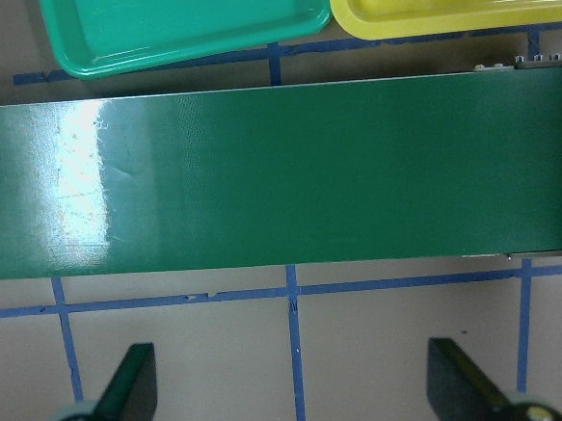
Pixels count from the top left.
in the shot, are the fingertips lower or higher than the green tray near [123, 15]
lower
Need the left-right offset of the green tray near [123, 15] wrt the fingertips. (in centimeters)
left by 13.3
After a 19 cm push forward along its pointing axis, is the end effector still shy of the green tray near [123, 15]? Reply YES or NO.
YES
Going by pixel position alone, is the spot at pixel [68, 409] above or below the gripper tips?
below
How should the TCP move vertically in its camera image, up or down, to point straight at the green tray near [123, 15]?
up
